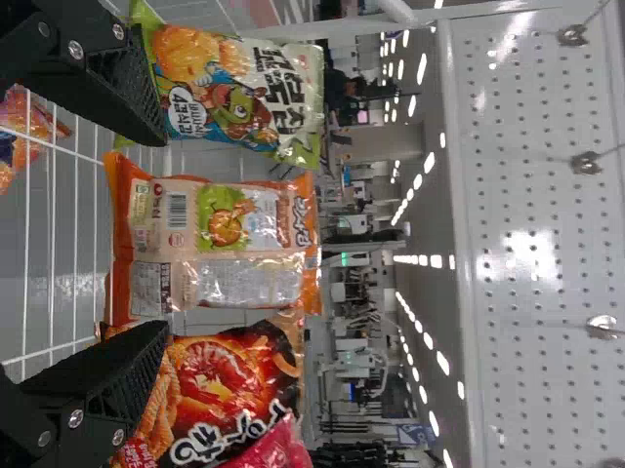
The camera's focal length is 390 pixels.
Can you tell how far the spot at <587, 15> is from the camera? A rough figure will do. Approx. 16 inches
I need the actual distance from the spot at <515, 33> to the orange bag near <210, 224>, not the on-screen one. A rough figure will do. Approx. 15 inches
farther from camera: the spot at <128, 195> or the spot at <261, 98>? The spot at <261, 98>
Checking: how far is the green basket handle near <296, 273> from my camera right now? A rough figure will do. I don't see any green basket handle in this image.
